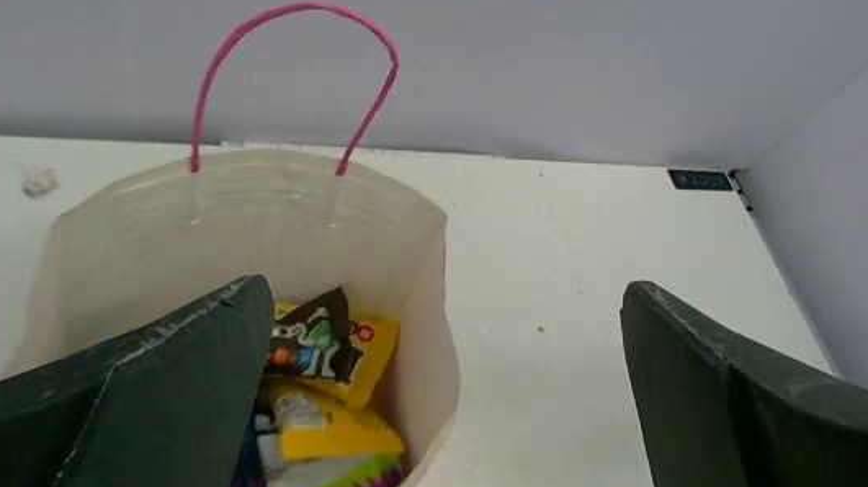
Q: Distance, please: fingertips to the paper bag at x=393, y=232. Answer in a sentence.
A: Right now, the paper bag at x=393, y=232 is 20.2 centimeters from the gripper tips.
Q: Please estimate how far the dark packet at x=309, y=334 lies ahead of the gripper tips along its pointing axis. Answer in a sentence.
A: The fingertips would draw even with the dark packet at x=309, y=334 after a forward move of 11.5 centimeters.
Q: Relative to my fingertips, how far to the side is the dark packet at x=309, y=334? Answer in a sentence.
A: The left/right gap between the gripper fingers and the dark packet at x=309, y=334 measures 9.3 centimeters to the left.
